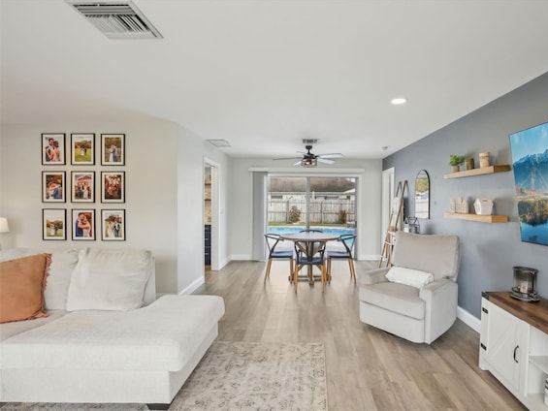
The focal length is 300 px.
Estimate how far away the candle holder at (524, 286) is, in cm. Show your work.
Edge pixels: (524, 266), (524, 301)
Real span ~ 26.7 cm
Apparent span = 301 - 266 = 35 px
Depth = focal length * real span / apparent span = 300 * 26.7 / 35 = 228.9 cm
